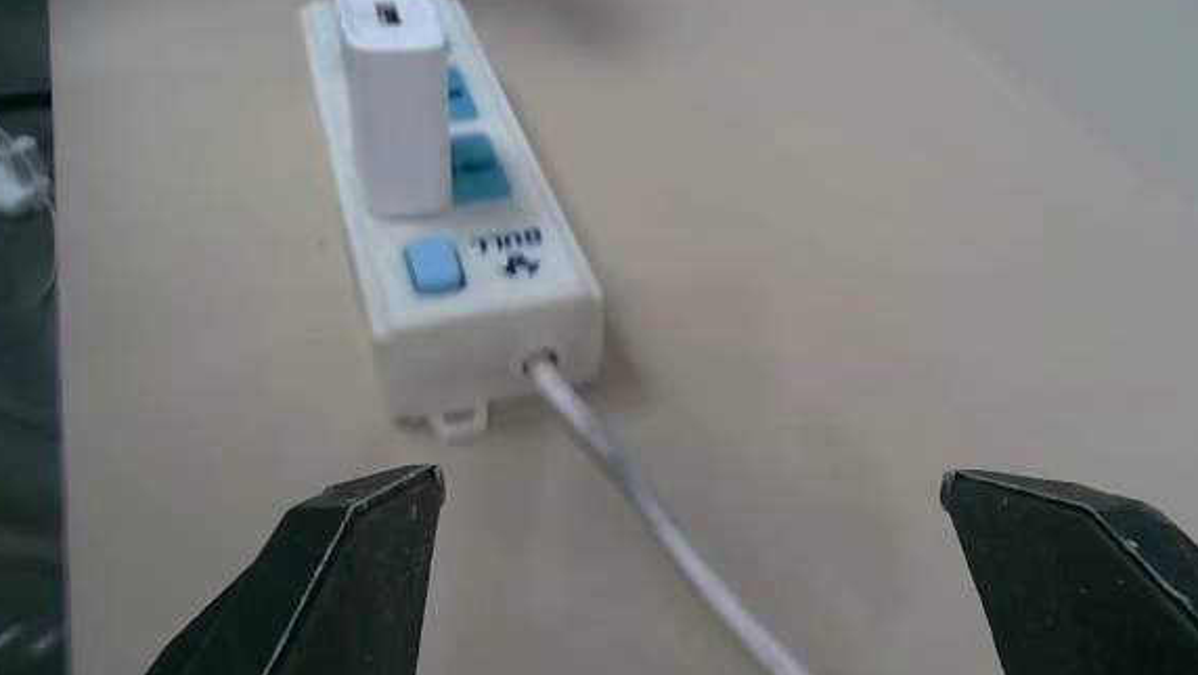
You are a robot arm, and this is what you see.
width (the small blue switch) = 1.4 cm
